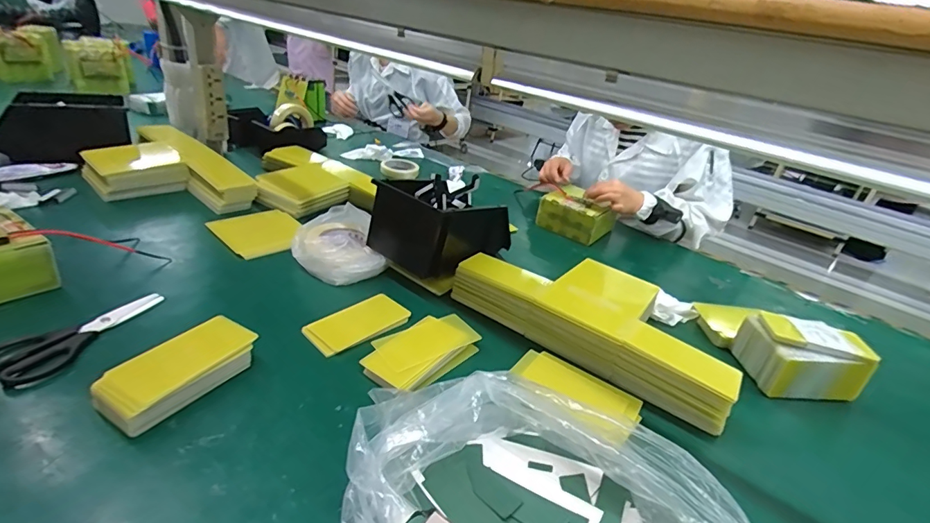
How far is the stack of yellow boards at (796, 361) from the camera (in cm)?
68.3
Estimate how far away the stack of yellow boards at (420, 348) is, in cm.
62.3
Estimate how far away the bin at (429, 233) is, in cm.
82.2
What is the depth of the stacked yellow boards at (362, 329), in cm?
66.6
